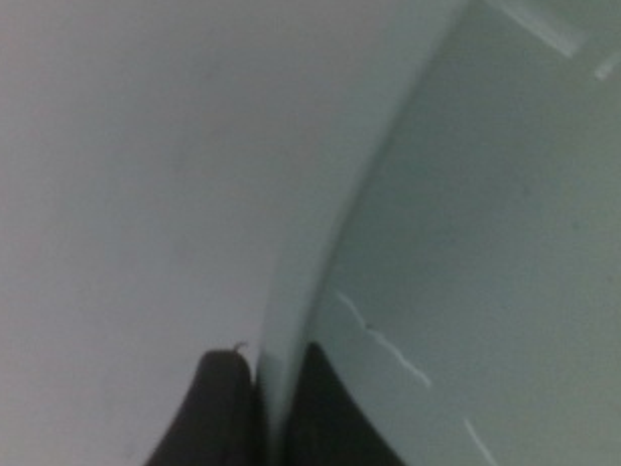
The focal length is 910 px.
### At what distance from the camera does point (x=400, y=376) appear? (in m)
The camera is 0.142 m from point (x=400, y=376).

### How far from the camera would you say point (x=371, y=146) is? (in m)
Roughly 0.146 m from the viewpoint.

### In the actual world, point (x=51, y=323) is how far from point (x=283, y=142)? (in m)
Approximately 0.062 m.

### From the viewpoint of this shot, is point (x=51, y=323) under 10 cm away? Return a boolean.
false

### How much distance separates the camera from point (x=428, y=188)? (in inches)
Point (x=428, y=188) sits about 5.3 in away.

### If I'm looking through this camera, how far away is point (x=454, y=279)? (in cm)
The camera is 14.0 cm from point (x=454, y=279).

